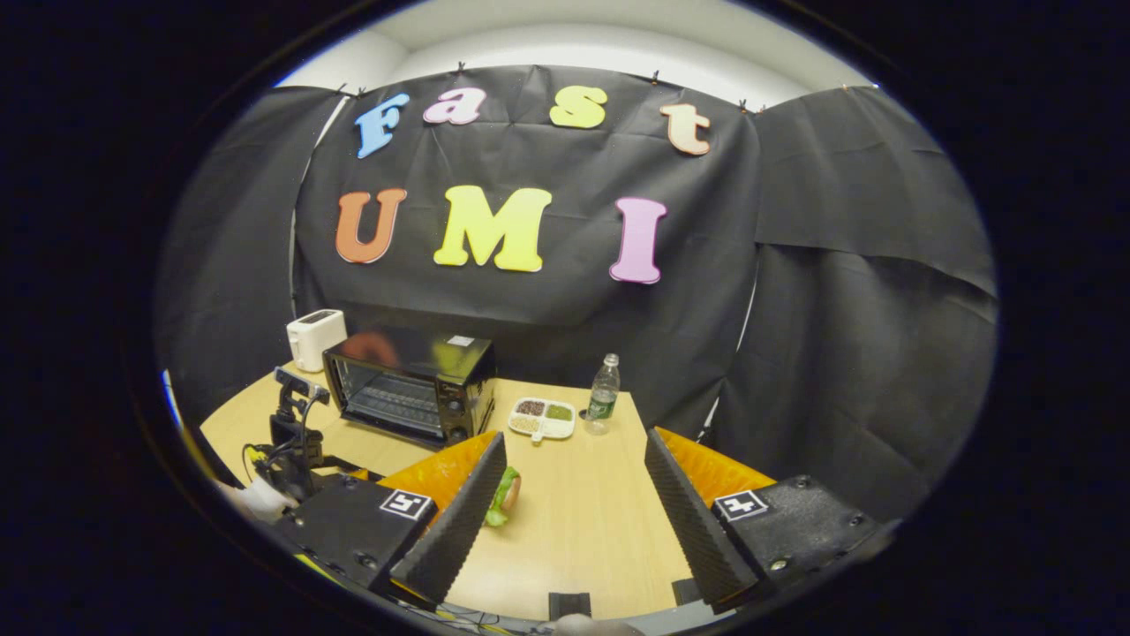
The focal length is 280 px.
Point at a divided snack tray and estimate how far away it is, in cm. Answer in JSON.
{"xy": [543, 416], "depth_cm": 66.4}
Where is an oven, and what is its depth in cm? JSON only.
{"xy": [410, 385], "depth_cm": 60.6}
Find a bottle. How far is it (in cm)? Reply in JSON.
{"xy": [603, 389], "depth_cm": 62.8}
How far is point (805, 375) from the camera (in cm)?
57.4
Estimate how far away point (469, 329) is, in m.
0.897
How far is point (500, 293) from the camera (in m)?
0.876
